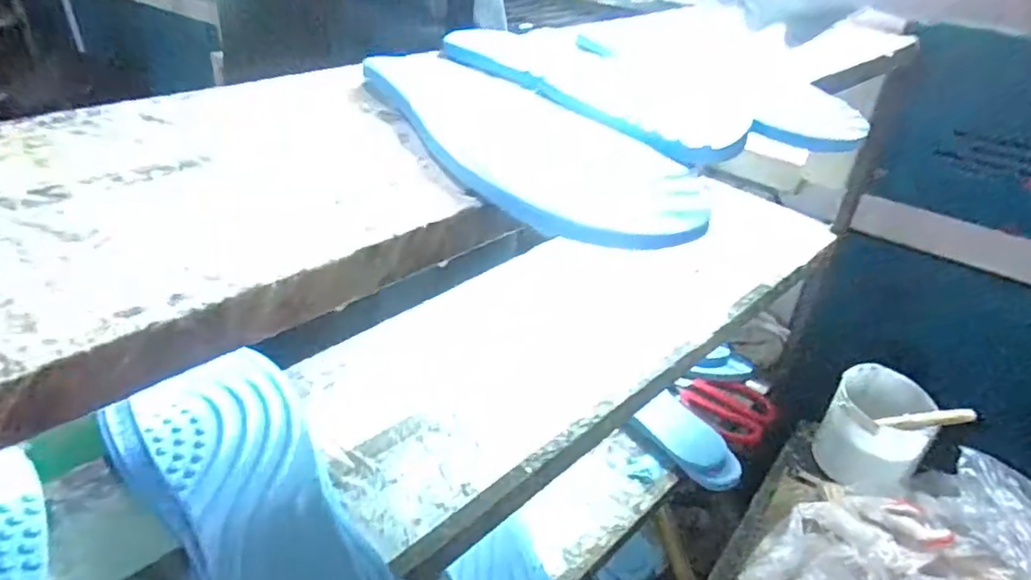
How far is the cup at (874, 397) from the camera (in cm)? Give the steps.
Opposite edges: (900, 373), (847, 486)
Physical span ≈ 12.6 cm
Span in the image = √((900 - 847)² + (486 - 373)²) = 125 px
Focal length ≈ 620 px
Depth = focal length · physical span / span in the image = 620 · 12.6 / 125 = 62.5 cm
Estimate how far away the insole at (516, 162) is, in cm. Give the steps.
Opposite edges: (364, 71), (708, 229)
Physical span ≈ 19.5 cm
Span in the image = √((708 - 364)² + (229 - 71)²) = 379 px
Depth = focal length · physical span / span in the image = 620 · 19.5 / 379 = 31.9 cm
